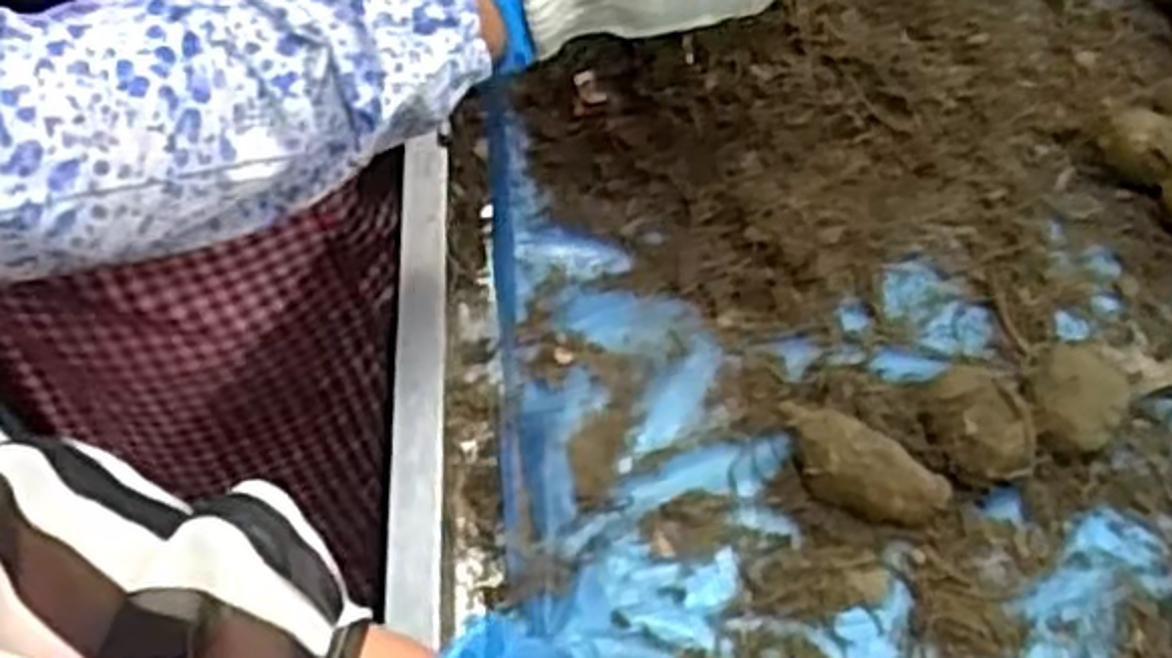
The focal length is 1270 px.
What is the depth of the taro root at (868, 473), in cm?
49.6
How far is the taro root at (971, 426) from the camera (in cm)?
51.0
